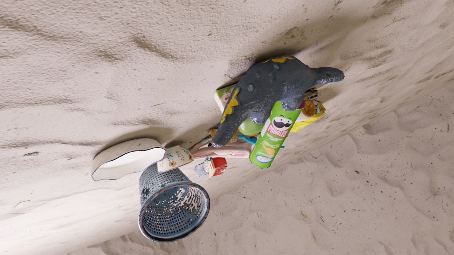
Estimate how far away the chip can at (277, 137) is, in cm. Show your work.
Edge pixels: (286, 110), (257, 166)
Physical span across the view ≈ 16.9 cm
Span in the image = sqrt((286 - 257)^2 + (166 - 110)^2) = 63 px
Focal length ≈ 330 px
Distance = focal length * physical span / span in the image = 330 * 16.9 / 63 = 88.5 cm
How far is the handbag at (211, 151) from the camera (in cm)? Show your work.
Edge pixels: (189, 149), (251, 147)
Physical span across the view ≈ 22.4 cm
Span in the image = sqrt((251 - 189)^2 + (149 - 147)^2) = 62 px
Distance = focal length * physical span / span in the image = 330 * 22.4 / 62 = 119.2 cm
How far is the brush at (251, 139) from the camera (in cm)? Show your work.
Edge pixels: (210, 136), (284, 146)
Physical span across the view ≈ 23.8 cm
Span in the image = sqrt((284 - 210)^2 + (146 - 136)^2) = 75 px
Distance = focal length * physical span / span in the image = 330 * 23.8 / 75 = 104.7 cm
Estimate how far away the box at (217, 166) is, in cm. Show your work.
Edge pixels: (204, 165), (227, 165)
Physical span across the view ≈ 9.3 cm
Span in the image = 227 - 204 = 23 px
Distance = focal length * physical span / span in the image = 330 * 9.3 / 23 = 133.4 cm
